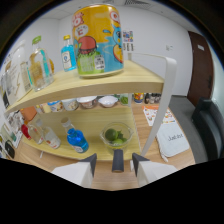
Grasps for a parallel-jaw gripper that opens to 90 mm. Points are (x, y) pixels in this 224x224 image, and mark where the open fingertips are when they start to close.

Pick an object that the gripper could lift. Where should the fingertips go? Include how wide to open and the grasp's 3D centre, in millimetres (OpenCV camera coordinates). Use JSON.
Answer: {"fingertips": [[61, 135], [80, 128]], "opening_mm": 44, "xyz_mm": [-81, 39, 157]}

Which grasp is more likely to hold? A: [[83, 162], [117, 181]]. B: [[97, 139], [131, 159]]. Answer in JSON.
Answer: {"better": "B", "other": "slips"}

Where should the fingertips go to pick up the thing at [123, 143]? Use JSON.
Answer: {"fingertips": [[95, 145], [132, 154]]}

